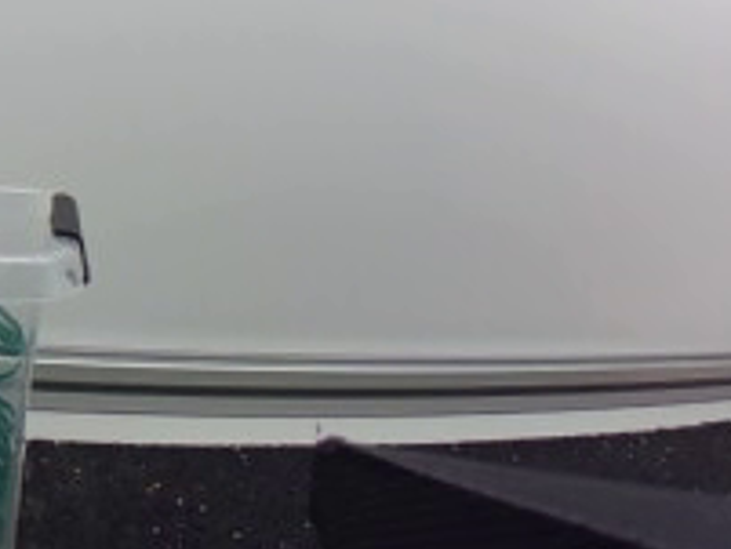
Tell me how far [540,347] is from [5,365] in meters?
0.567

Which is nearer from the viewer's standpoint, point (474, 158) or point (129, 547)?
point (129, 547)

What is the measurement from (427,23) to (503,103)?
0.316ft

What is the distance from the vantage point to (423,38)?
2.148ft

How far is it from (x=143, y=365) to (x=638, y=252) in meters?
0.484

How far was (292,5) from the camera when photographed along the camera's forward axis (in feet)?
2.001

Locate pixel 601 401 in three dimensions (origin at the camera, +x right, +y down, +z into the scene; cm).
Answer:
(22.9, 11.6, 75.4)

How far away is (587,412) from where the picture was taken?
741mm

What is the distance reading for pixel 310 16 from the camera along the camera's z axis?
2.026 feet

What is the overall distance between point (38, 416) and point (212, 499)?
0.586ft

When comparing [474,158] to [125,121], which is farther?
[474,158]

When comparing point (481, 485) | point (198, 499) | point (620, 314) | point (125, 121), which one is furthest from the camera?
point (620, 314)

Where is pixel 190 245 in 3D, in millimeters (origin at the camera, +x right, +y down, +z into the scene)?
(-134, -22, 625)

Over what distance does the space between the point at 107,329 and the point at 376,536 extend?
0.560 meters

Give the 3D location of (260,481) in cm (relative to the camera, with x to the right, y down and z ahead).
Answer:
(-6.0, 12.5, 49.0)

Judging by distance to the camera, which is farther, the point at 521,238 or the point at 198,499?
the point at 521,238

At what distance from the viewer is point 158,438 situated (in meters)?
0.558

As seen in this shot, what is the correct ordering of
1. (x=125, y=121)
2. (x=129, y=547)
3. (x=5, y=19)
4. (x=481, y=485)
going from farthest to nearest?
(x=125, y=121) > (x=5, y=19) > (x=129, y=547) > (x=481, y=485)

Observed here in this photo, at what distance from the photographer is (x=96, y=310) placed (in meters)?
0.611

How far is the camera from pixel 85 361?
1.903ft

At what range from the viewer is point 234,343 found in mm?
656

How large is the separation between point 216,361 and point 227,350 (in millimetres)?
26

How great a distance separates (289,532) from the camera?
43.8 cm
